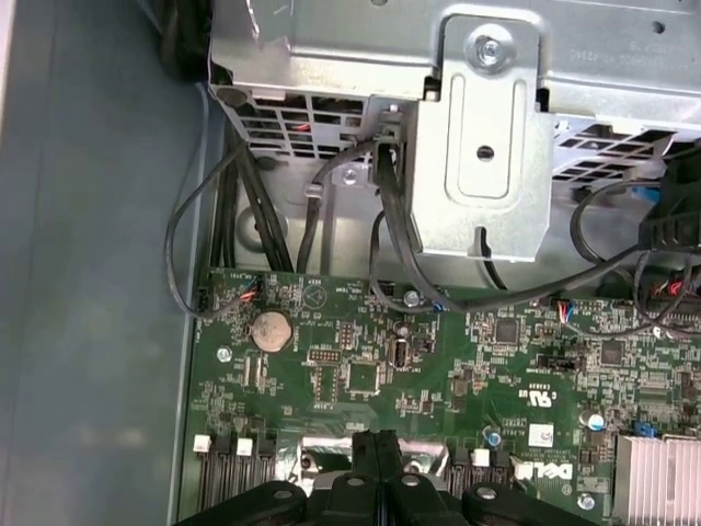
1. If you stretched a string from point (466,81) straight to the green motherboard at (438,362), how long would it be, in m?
about 0.138 m
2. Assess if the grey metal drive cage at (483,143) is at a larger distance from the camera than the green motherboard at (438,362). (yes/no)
no
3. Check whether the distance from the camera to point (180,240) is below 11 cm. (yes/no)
no
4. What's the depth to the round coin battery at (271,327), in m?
about 0.219 m
